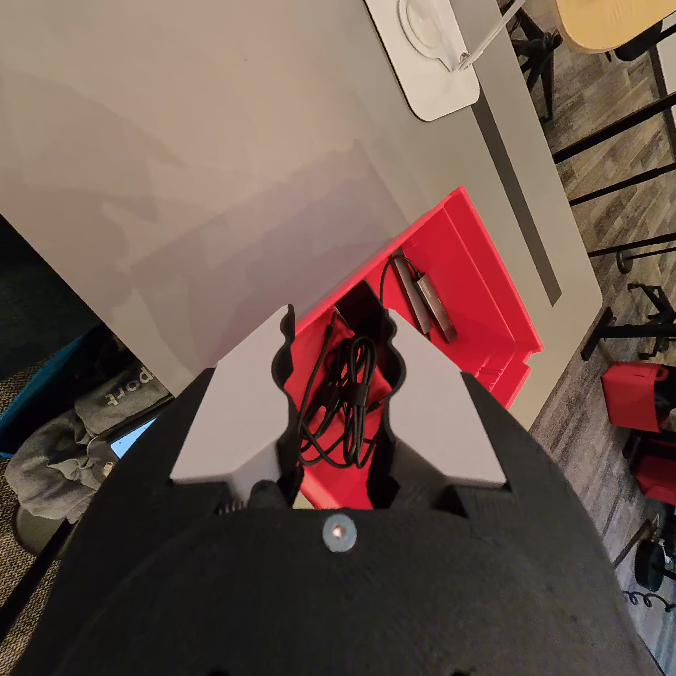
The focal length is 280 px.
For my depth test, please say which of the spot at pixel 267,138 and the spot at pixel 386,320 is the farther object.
The spot at pixel 267,138
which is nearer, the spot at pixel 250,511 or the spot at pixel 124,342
The spot at pixel 250,511
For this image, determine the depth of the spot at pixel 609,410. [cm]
~215.8 cm
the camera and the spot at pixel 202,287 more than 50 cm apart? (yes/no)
No
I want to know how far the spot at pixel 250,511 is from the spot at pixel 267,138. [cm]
~34.1 cm
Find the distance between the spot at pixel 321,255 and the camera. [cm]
~31.6 cm
